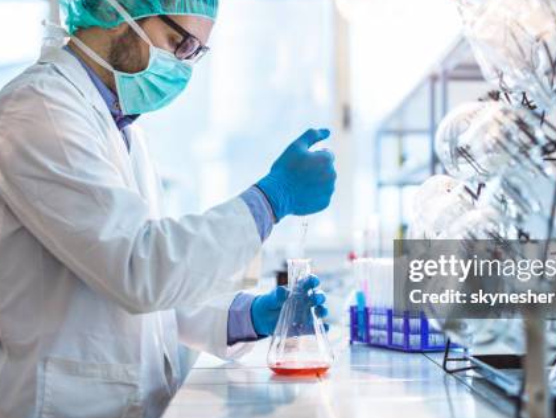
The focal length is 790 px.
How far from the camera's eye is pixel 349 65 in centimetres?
426

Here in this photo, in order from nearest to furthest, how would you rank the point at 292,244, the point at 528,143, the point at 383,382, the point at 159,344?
the point at 528,143 → the point at 383,382 → the point at 159,344 → the point at 292,244

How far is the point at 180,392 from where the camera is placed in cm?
124

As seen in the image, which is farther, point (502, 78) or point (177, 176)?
point (177, 176)

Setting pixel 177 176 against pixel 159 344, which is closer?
pixel 159 344

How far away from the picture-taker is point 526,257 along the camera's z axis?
127 cm

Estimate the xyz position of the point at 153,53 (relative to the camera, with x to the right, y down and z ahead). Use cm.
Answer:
(-24, -30, 152)

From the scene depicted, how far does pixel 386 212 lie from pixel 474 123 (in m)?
2.62

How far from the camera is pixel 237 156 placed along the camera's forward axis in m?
4.28

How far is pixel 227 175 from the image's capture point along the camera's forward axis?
4.27 m

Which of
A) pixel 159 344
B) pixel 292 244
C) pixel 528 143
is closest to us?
pixel 528 143

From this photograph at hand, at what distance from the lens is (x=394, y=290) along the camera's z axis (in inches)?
64.9

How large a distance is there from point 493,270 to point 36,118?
2.57 ft

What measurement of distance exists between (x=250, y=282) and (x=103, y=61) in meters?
0.84

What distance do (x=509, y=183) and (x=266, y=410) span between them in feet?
1.50

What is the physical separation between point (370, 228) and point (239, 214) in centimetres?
130

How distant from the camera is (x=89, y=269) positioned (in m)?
1.23

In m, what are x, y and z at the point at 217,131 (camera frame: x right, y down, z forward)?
(-0.33, -0.42, 4.29)

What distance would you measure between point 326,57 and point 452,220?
3081mm

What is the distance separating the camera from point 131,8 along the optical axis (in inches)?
59.5

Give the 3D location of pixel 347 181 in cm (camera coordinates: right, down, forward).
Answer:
(38, -15, 427)

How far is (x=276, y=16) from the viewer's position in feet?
14.1

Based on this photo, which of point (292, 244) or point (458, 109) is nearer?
point (458, 109)
